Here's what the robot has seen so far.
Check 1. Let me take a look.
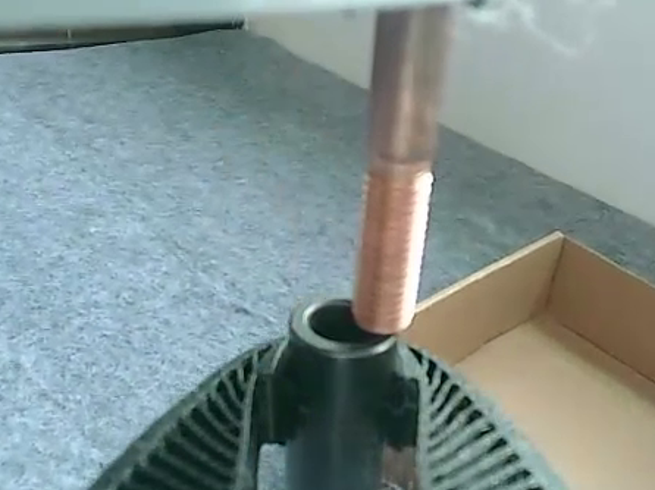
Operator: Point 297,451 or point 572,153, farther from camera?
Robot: point 572,153
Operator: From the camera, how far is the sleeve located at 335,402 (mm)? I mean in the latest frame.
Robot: about 111mm
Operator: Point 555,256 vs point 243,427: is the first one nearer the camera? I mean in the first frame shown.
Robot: nope
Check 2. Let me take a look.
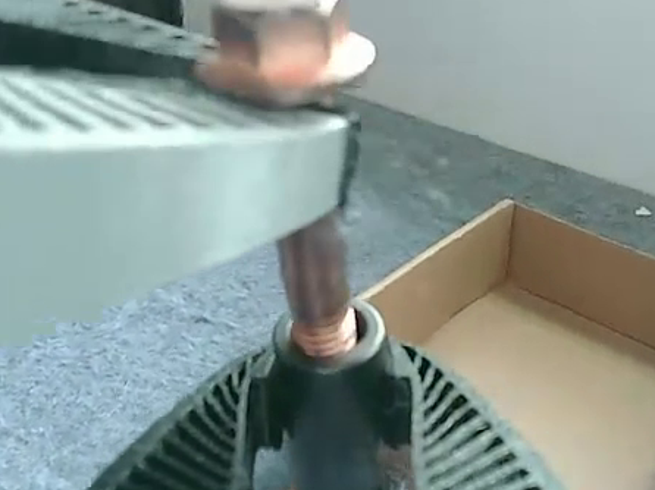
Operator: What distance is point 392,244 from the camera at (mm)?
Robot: about 416mm
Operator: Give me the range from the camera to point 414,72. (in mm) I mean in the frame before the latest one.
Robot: about 88mm
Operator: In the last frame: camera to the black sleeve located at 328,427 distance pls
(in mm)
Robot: about 113mm
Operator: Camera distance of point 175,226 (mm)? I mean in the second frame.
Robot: about 70mm
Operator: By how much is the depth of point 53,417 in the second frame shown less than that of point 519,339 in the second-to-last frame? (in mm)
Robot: 50mm
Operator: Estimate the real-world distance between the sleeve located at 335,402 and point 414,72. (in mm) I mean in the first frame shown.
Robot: about 56mm
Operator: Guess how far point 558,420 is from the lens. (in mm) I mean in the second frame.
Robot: about 285mm
